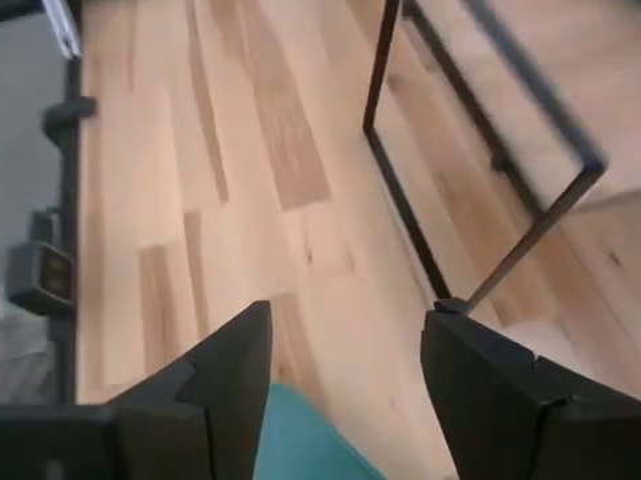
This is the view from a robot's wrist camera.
Length of the straight line joining the slide at (306, 447) and point (554, 108)?
A: 34.9 centimeters
B: 22.7 centimeters
C: 53.7 centimeters
B
How far back from the lens is the slide at (306, 447)?
A: 12.6 centimeters
B: 2.8 centimeters
C: 6.0 centimeters
D: 26.6 centimeters
D
Judge whether point (521, 67) lies more than 10 centimeters away from the camera.
A: No
B: Yes
B
please estimate depth for point (415, 203)
A: 37.5 centimeters
B: 72.5 centimeters
A
